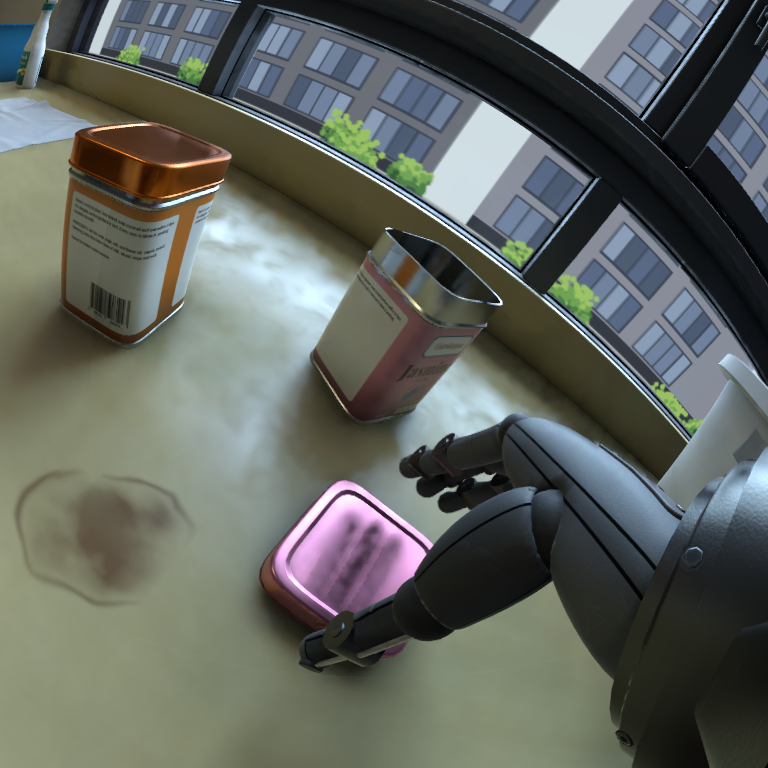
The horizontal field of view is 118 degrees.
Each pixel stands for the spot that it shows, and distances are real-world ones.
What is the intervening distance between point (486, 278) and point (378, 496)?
372 millimetres

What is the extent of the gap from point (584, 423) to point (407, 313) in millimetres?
422

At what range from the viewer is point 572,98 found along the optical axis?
0.35 m

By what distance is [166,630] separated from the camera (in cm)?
11.0

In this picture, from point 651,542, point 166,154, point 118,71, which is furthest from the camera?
point 118,71

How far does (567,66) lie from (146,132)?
58.2 cm

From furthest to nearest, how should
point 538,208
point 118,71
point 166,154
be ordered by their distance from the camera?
point 538,208, point 118,71, point 166,154

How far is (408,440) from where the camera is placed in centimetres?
27.2

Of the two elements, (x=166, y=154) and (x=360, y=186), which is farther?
(x=360, y=186)

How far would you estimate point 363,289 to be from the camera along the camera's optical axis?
0.23 meters

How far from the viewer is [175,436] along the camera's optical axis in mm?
175

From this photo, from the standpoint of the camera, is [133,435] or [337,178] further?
[337,178]

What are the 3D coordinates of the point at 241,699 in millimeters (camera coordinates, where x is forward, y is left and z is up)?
(105, 58, -127)

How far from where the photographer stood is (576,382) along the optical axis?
1.695 feet

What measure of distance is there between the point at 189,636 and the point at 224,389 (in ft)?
0.47

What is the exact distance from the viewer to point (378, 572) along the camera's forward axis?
0.17 metres

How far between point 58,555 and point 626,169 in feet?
2.39

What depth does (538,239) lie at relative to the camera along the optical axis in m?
1.20

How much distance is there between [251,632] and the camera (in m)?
0.13

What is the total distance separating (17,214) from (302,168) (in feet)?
1.30

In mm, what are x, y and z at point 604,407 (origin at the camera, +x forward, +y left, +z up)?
(519, -349, -37)

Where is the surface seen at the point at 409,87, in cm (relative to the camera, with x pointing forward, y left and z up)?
(104.9, -9.2, 107.2)

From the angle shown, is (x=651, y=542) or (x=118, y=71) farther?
(x=118, y=71)
